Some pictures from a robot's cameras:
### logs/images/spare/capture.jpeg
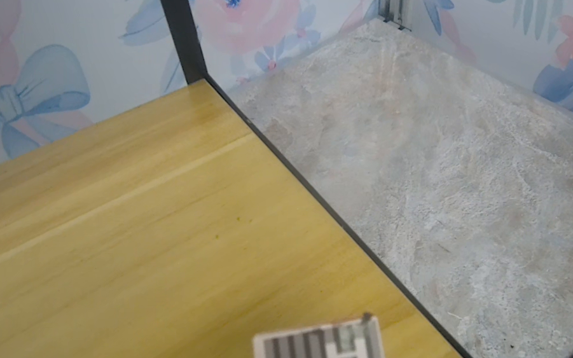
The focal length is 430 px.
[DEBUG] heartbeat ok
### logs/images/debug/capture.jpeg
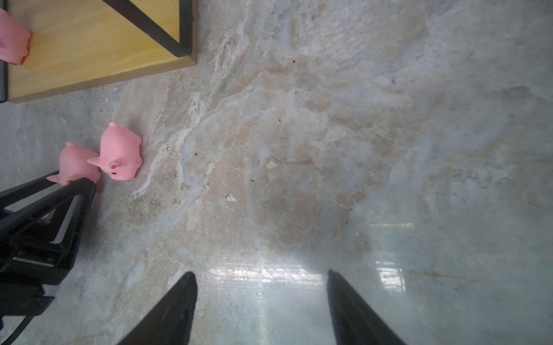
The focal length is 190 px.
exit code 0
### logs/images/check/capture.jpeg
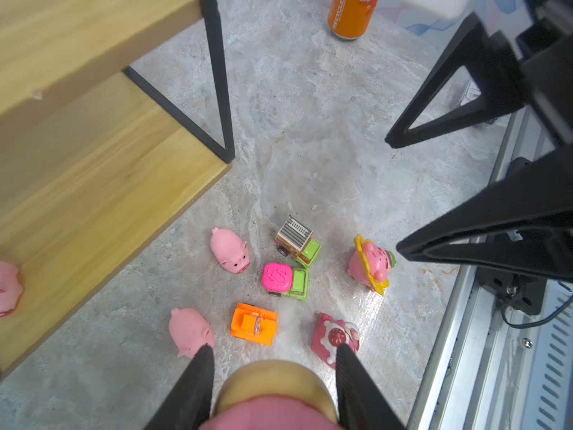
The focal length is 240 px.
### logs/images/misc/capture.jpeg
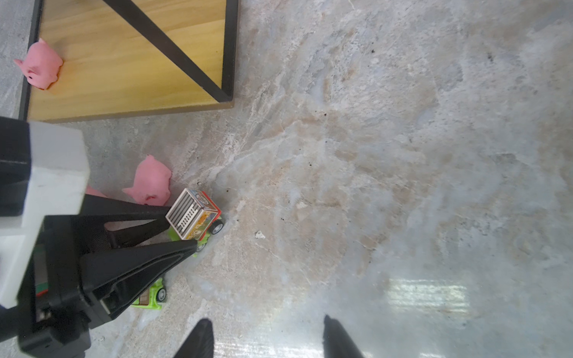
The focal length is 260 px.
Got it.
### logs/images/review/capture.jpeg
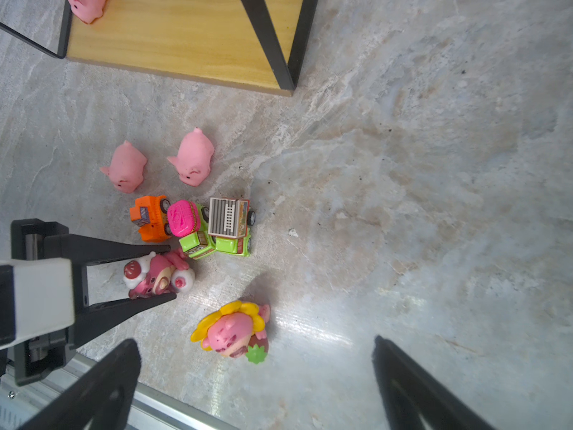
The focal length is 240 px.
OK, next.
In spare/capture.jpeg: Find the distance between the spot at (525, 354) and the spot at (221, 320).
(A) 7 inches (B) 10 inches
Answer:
(B)
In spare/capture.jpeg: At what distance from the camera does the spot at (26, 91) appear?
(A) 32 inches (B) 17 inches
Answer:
(B)
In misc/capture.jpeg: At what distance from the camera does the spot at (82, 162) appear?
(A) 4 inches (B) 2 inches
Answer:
(A)
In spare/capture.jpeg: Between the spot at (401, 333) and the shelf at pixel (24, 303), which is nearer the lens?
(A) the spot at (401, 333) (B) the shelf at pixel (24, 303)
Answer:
(A)
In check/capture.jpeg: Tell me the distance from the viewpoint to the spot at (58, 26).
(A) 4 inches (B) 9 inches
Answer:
(A)
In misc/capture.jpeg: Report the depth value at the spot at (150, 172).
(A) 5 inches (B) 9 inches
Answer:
(B)
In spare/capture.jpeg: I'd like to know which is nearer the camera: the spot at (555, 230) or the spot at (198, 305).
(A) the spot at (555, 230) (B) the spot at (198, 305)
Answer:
(B)
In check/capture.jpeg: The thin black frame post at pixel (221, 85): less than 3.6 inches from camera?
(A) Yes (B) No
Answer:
(B)
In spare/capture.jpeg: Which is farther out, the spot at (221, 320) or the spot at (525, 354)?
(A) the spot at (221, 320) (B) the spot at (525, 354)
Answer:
(B)
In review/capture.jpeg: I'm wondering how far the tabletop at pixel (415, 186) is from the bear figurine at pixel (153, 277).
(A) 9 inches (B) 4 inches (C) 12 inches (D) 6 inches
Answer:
(A)
